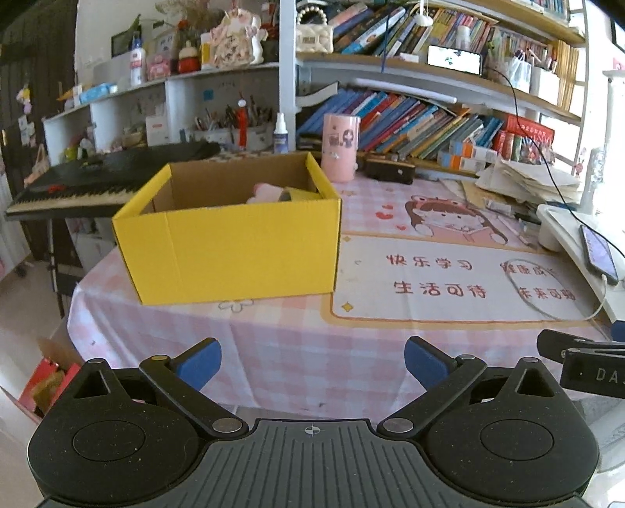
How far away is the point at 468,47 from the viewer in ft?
1.840

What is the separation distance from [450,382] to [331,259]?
0.249 meters

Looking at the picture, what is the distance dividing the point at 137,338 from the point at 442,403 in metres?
0.424

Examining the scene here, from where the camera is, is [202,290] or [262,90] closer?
[202,290]

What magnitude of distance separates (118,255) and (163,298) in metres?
0.189

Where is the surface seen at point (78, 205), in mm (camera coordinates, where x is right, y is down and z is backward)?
(-650, -176, -596)

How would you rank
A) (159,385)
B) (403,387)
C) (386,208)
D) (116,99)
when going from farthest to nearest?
1. (116,99)
2. (386,208)
3. (403,387)
4. (159,385)

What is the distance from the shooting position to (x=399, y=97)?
28.49 inches

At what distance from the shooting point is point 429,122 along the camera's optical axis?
2.463ft

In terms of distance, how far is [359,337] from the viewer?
297 millimetres

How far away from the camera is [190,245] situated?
10.51 inches

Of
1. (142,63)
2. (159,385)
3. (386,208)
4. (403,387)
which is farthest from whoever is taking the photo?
(142,63)

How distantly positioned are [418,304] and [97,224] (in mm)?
1363

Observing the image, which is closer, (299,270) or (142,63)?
(299,270)

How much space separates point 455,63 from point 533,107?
30.2 cm

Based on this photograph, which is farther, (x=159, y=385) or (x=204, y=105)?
(x=204, y=105)

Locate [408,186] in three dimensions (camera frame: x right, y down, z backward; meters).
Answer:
(0.240, -0.213, -0.699)

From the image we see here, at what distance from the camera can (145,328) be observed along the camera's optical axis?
344mm

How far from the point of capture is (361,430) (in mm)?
58

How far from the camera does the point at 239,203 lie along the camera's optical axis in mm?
469

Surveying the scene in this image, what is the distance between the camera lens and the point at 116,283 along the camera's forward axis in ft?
1.149

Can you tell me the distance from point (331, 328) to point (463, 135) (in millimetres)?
785

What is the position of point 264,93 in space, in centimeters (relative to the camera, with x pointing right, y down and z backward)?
(-18.3, -65.0, -93.0)
